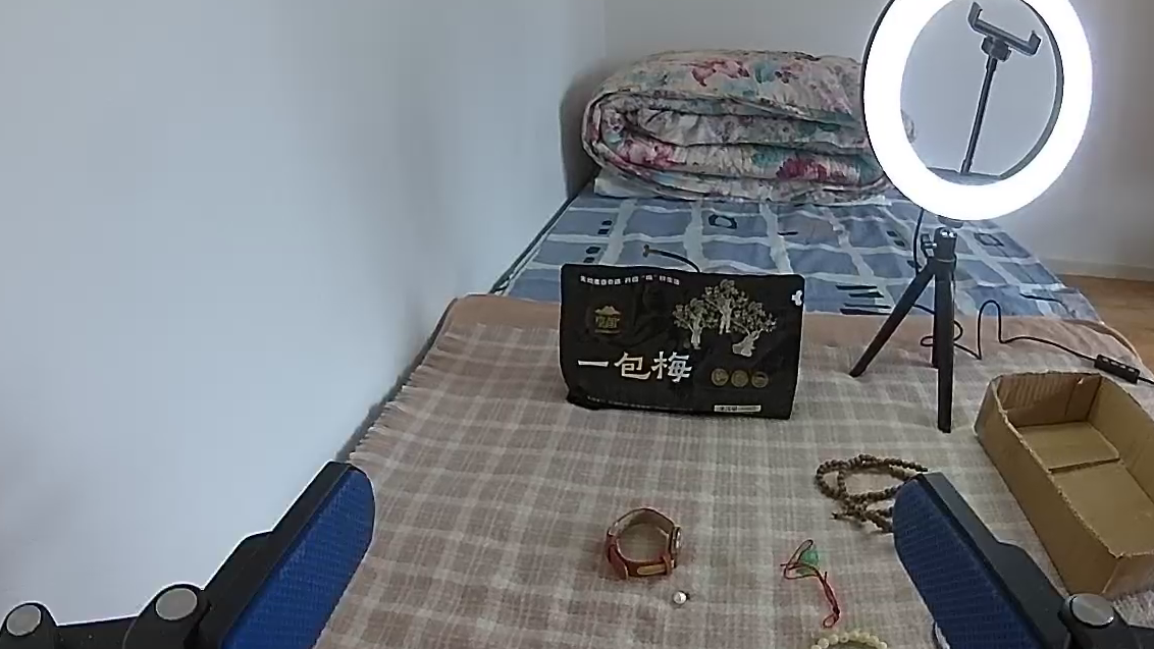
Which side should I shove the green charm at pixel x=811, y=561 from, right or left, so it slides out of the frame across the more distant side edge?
Right.

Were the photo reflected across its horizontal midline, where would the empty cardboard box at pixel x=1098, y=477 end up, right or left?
Right.

